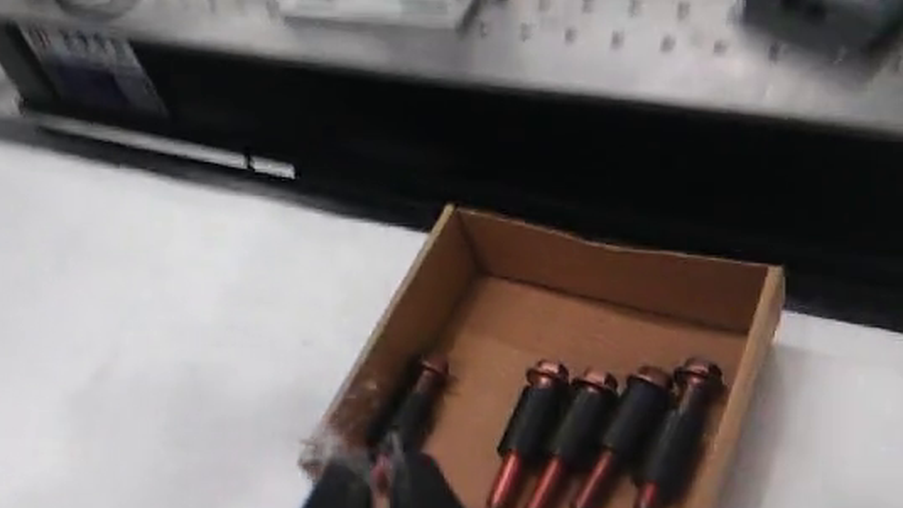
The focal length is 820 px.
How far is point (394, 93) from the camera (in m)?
0.520
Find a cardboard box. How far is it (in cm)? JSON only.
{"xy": [500, 292], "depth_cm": 43.8}
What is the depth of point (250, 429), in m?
0.424
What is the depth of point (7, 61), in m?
0.675
